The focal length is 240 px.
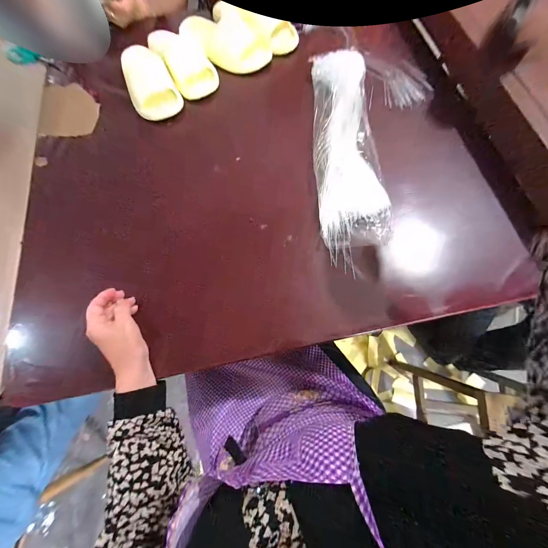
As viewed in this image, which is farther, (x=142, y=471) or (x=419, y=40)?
(x=419, y=40)

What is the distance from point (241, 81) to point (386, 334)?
44.12 inches

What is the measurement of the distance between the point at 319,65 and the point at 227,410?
2.713ft

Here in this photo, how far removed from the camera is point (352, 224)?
1.475ft

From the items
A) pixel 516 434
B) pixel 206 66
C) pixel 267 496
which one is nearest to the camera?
pixel 516 434

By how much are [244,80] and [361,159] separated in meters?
0.380

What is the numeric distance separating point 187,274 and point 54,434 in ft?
1.926

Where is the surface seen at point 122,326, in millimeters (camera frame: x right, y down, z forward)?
(-225, 78, 360)

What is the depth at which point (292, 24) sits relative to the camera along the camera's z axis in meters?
0.635

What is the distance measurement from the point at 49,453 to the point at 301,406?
0.749 metres

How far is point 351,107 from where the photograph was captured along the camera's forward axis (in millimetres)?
537

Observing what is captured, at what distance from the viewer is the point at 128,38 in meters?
0.740

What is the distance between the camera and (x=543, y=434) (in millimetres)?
168

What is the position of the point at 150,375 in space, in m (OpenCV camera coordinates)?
(-0.191, 0.157, 0.374)

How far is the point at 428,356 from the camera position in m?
1.100

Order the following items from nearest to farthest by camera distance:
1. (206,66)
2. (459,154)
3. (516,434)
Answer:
(516,434)
(459,154)
(206,66)

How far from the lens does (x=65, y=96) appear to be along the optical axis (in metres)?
0.579

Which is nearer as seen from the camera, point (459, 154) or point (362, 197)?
point (362, 197)

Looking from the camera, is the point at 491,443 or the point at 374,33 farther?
the point at 374,33

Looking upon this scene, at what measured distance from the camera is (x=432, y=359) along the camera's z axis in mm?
1091

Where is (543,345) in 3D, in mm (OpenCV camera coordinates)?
(257, 68, 231)

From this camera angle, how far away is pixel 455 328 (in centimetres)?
100.5

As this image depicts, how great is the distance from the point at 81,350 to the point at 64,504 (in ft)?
3.442
